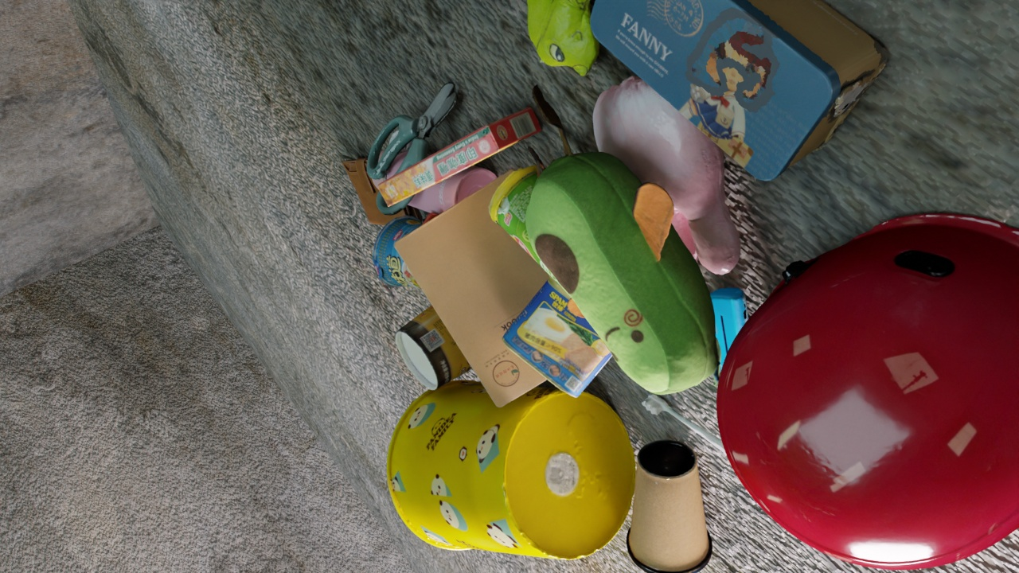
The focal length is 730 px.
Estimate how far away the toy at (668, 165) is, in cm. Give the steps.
Opposite edges: (600, 94), (741, 250)
Actual size across the view ≈ 15.8 cm
Apparent size = √((741 − 600)² + (250 − 94)²) = 210 px
Distance = focal length × actual size ÷ apparent size = 730 × 15.8 ÷ 210 = 54.9 cm
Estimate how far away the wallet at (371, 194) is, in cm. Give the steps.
Opposite edges: (343, 160), (391, 220)
Actual size across the view ≈ 10.7 cm
Apparent size = √((391 − 343)² + (220 − 160)²) = 77 px
Distance = focal length × actual size ÷ apparent size = 730 × 10.7 ÷ 77 = 101.4 cm
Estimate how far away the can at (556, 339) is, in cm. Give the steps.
Opposite edges: (522, 309), (599, 372)
Actual size across the view ≈ 9.9 cm
Apparent size = √((599 − 522)² + (372 − 309)²) = 99 px
Distance = focal length × actual size ÷ apparent size = 730 × 9.9 ÷ 99 = 73.0 cm
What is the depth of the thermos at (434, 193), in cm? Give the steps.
Opposite edges: (391, 162), (488, 183)
Actual size across the view ≈ 11.5 cm
Apparent size = √((488 − 391)² + (183 − 162)²) = 99 px
Distance = focal length × actual size ÷ apparent size = 730 × 11.5 ÷ 99 = 84.8 cm
